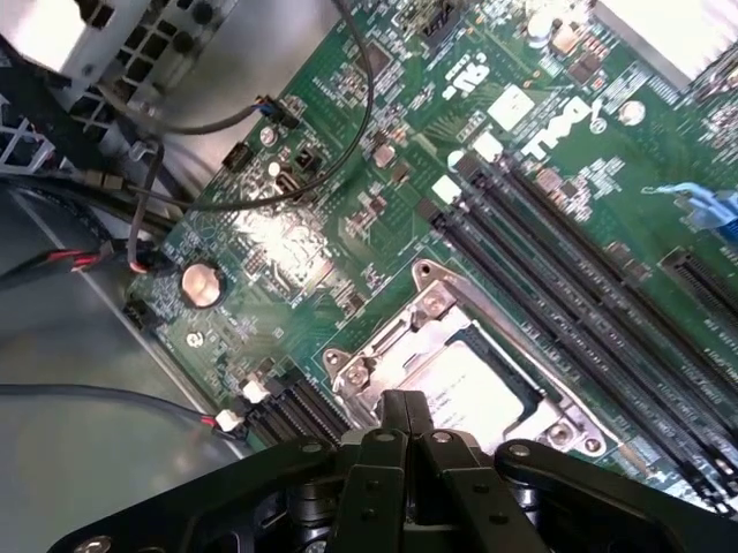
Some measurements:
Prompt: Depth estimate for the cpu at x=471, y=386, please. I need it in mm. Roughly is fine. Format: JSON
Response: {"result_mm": 178}

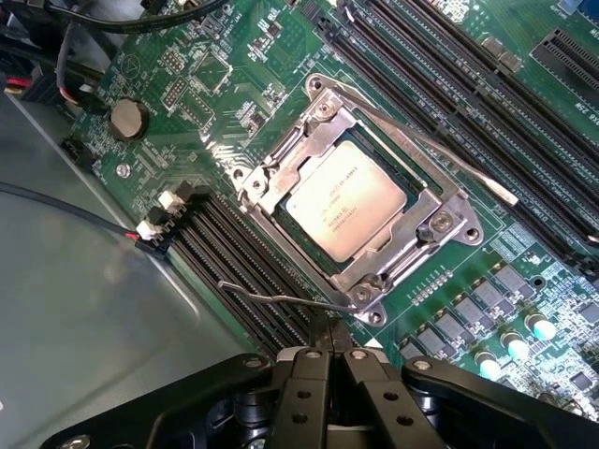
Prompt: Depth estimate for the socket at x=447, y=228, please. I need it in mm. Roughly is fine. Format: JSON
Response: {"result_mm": 152}

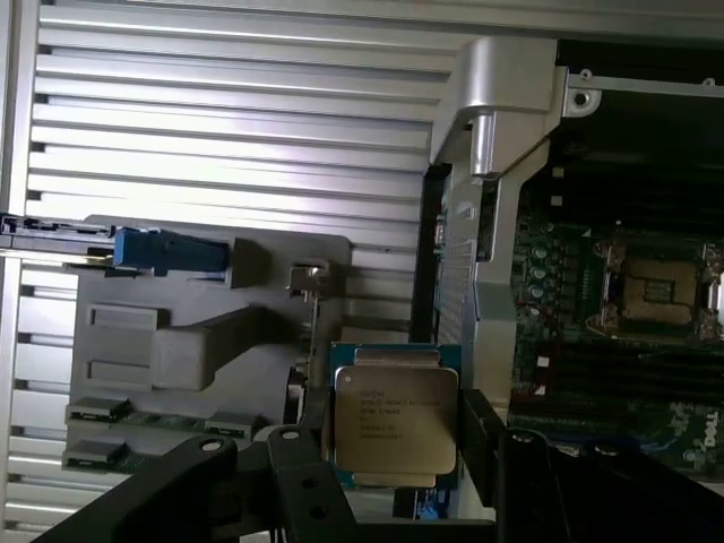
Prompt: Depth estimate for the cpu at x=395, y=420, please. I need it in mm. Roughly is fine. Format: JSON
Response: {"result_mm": 137}

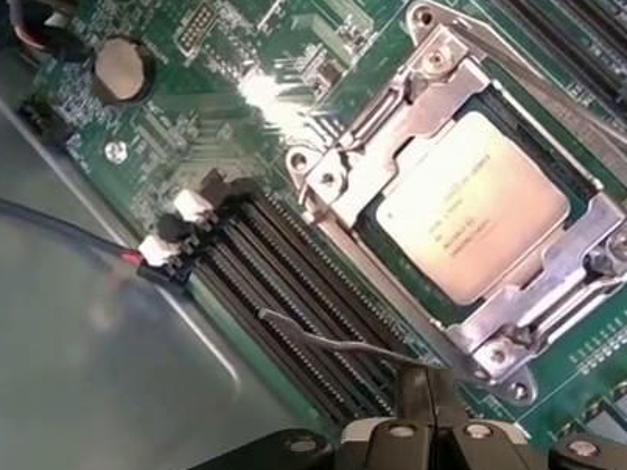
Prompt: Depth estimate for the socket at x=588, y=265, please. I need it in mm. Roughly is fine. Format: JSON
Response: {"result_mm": 155}

